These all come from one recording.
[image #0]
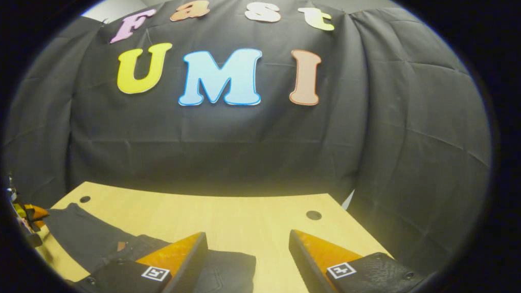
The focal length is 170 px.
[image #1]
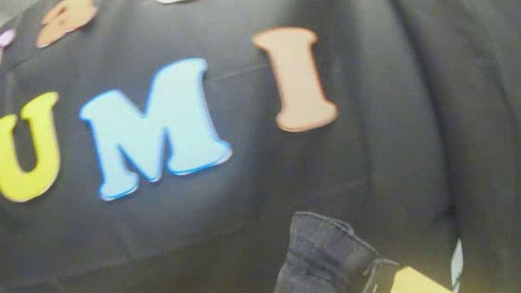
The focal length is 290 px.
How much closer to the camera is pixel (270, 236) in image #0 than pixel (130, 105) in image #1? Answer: 11.6 inches
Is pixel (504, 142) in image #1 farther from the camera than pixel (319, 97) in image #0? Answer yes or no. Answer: No
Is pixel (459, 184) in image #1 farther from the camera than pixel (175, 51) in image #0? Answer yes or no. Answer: Yes
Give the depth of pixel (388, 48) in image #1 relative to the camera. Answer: 32.4 inches
